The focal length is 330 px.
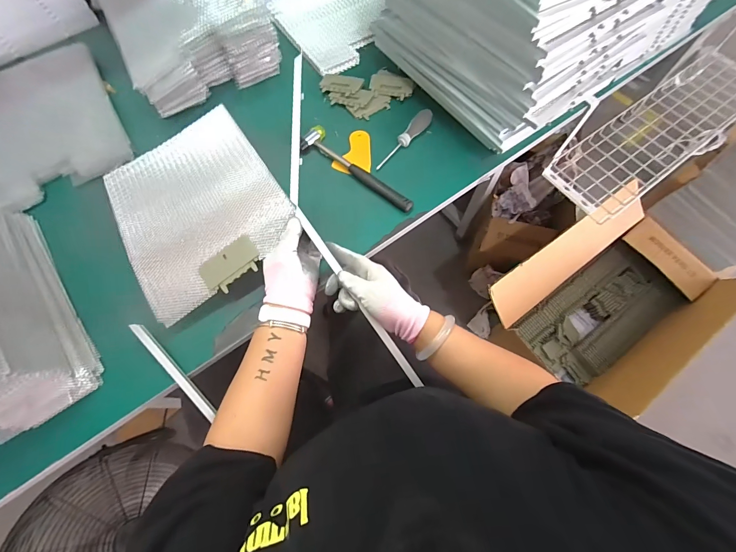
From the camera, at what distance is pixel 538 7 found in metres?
0.360

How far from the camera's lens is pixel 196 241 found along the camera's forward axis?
49.7 centimetres

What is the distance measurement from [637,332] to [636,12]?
2.620 ft

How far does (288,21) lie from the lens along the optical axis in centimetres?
72.2

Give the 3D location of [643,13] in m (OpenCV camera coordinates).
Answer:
(0.393, -0.374, 0.477)

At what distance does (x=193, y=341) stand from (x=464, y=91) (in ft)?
1.900

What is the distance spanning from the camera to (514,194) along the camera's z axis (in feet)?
3.681

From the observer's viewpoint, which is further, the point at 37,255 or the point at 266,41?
the point at 266,41

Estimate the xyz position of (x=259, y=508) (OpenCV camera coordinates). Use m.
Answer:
(-0.093, 0.200, 0.288)

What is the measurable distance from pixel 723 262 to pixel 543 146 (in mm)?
854

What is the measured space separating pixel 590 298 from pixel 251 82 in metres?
1.057

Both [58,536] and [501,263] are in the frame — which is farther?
[501,263]

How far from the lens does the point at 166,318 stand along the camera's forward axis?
0.472 m

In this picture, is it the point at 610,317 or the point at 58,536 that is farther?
the point at 610,317

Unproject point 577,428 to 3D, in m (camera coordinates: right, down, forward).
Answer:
(0.181, 0.132, 0.291)

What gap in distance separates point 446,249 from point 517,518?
118.8 centimetres

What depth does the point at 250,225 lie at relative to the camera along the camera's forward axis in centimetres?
49.6

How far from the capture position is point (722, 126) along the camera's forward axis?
856mm

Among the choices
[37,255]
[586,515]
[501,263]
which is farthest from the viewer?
[501,263]

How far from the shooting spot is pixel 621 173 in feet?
2.750

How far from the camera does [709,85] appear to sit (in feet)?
3.095

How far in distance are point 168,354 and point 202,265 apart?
0.440 ft

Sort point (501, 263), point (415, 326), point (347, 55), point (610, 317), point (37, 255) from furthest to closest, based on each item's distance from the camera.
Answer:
point (501, 263), point (610, 317), point (347, 55), point (37, 255), point (415, 326)
